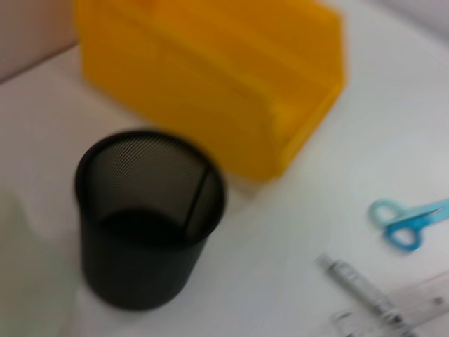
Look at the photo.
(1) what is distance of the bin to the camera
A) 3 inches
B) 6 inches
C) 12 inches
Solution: C) 12 inches
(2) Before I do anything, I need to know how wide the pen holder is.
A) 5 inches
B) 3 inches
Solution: B) 3 inches
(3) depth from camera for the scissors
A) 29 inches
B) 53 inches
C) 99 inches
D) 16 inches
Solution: D) 16 inches
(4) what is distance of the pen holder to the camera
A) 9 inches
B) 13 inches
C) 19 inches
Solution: B) 13 inches
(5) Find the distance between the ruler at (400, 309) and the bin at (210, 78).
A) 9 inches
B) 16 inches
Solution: A) 9 inches
